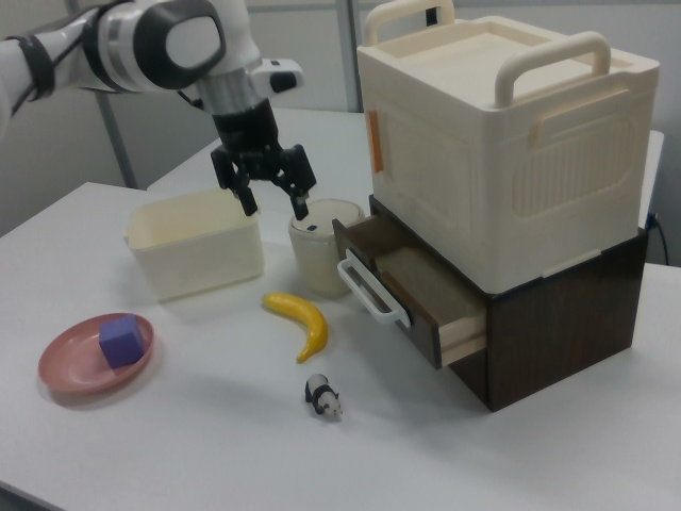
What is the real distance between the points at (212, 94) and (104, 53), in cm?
12.9
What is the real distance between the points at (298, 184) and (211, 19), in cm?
22.7
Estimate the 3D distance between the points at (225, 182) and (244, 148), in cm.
10.4
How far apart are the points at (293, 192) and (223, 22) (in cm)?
22.4
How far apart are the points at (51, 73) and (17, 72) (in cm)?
4.1
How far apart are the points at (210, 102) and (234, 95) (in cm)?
3.4
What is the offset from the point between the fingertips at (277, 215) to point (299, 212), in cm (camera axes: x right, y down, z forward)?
3.4, -0.2, -3.8
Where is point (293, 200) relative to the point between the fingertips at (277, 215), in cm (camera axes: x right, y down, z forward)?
2.6, -1.7, -5.0
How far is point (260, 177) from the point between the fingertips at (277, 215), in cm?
6.8
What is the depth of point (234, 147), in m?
0.812
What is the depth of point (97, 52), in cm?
69.8
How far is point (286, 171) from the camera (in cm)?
85.9
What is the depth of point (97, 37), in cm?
69.3
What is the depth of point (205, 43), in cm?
69.4
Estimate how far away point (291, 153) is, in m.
0.811
